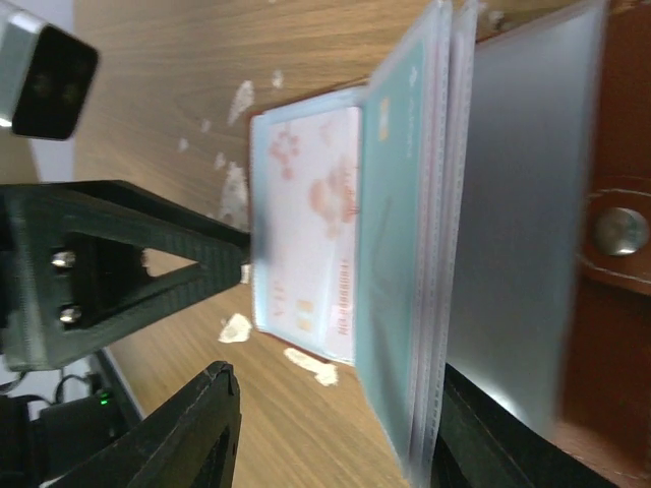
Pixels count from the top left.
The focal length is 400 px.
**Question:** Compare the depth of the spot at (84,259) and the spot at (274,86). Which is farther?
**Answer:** spot at (274,86)

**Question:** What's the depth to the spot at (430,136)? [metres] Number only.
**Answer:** 0.069

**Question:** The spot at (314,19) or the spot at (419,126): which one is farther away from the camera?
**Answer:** spot at (314,19)

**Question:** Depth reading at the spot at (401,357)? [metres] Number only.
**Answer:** 0.083

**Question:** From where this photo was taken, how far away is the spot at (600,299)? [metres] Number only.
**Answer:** 0.089

